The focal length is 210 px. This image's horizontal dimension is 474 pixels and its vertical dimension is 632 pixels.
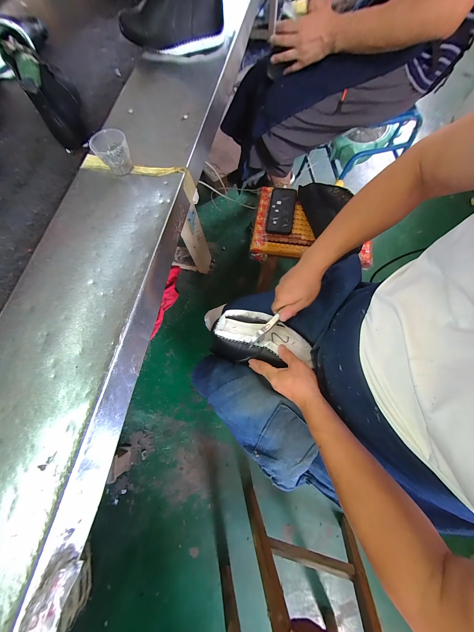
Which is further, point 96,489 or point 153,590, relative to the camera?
point 153,590

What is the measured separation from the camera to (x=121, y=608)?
755 mm

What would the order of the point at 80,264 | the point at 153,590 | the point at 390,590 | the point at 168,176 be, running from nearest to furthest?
the point at 390,590, the point at 80,264, the point at 168,176, the point at 153,590

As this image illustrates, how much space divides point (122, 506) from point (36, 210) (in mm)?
1087

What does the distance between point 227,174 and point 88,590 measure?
1944 mm

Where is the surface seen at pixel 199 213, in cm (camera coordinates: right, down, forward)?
(-22.4, -61.4, 124.3)

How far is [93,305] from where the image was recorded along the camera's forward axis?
34.5 centimetres

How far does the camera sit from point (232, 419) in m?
0.455

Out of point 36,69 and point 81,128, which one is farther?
point 81,128

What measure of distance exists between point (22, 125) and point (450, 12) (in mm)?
1031

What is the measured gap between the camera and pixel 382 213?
332 mm

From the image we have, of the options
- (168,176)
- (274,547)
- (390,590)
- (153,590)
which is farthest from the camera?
(153,590)

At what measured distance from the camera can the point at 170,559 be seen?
0.783 metres

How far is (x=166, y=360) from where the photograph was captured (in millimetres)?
1007

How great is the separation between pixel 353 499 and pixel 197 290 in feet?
3.233

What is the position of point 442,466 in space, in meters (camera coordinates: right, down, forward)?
(0.205, 0.150, 0.206)

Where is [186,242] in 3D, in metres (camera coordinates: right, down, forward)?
(-0.196, -0.285, 0.799)

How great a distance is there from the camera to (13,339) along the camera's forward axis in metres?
0.331

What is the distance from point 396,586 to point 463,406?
194 mm

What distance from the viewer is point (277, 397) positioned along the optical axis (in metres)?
0.407

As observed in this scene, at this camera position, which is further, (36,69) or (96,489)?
(36,69)

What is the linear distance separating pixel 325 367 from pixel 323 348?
0.038m

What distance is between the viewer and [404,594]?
0.196 metres
